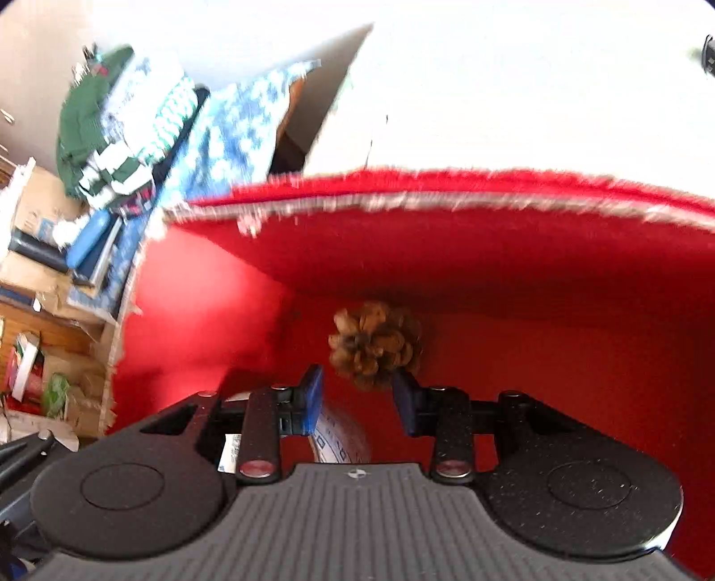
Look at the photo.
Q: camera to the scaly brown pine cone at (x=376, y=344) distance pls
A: 16.3 cm
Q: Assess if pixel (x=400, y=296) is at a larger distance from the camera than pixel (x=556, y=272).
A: yes
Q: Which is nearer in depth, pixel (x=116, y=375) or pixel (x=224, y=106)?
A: pixel (x=116, y=375)
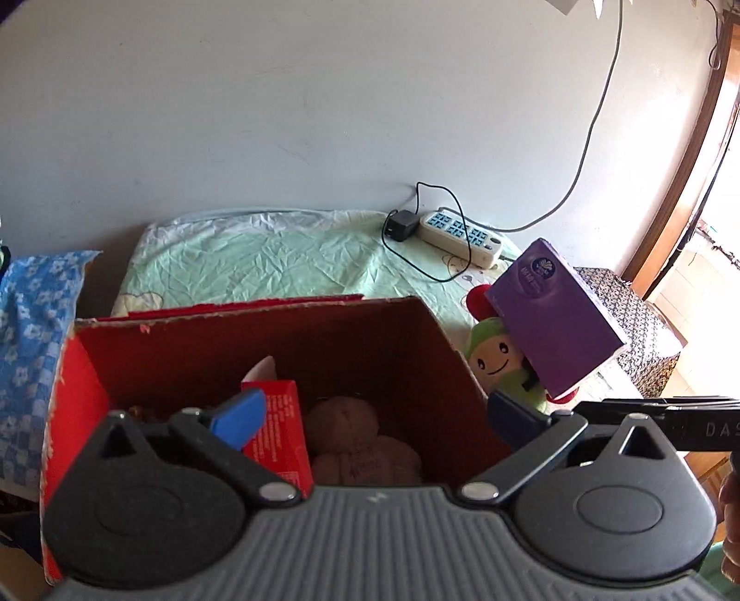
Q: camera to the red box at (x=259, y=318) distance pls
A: 24.6 cm
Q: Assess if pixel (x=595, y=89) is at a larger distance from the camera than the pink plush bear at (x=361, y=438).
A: yes
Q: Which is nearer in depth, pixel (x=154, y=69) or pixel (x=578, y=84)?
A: pixel (x=154, y=69)
